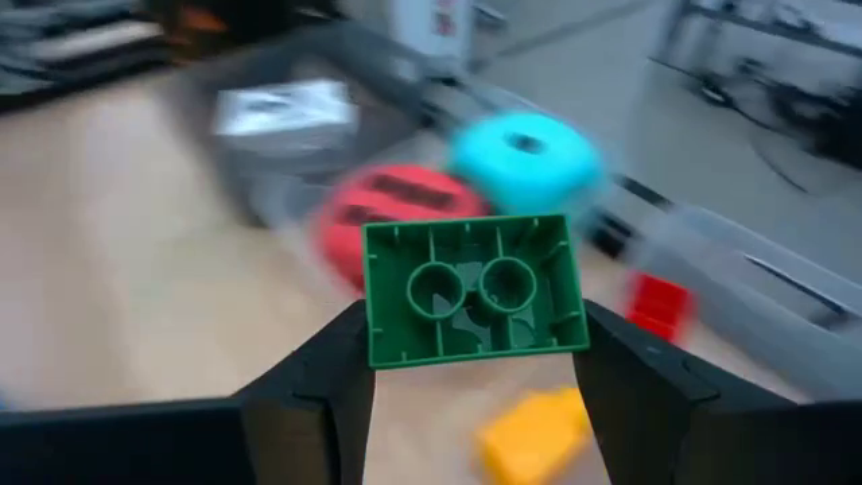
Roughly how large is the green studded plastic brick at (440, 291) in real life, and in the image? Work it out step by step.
True span ~ 4.6 cm
Edges: (367, 297), (576, 281)
Span in the image = sqrt((576 - 367)**2 + (297 - 281)**2) = 210 px
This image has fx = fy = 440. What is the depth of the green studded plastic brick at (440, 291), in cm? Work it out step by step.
Depth = focal length * true span / span in the image = 440 * 4.6 / 210 = 9.6 cm
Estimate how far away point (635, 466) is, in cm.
7.7
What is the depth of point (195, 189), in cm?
37.1
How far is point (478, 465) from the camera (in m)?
0.223
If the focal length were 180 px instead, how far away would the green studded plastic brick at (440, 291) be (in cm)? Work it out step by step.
Depth = focal length * true span / span in the image = 180 * 4.6 / 210 = 3.9 cm
